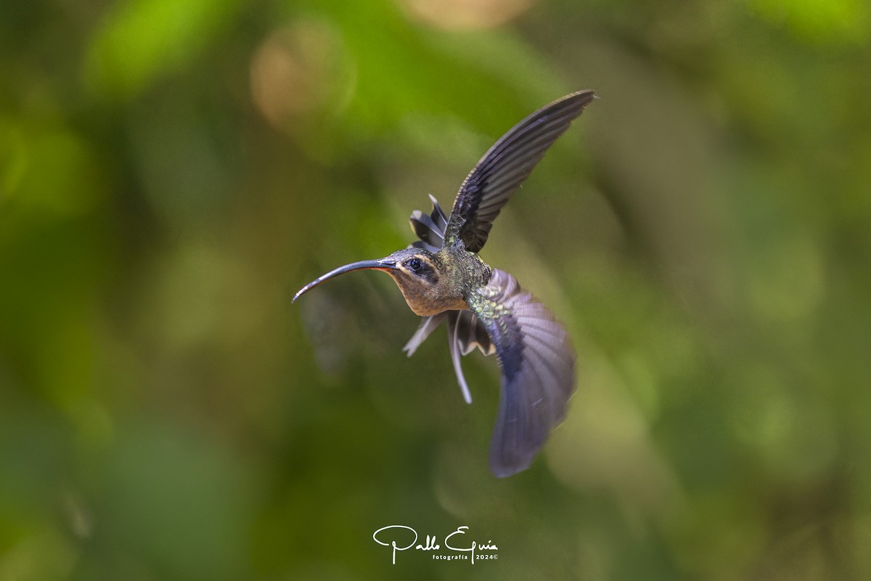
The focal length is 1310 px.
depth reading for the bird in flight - 39.2 centimetres
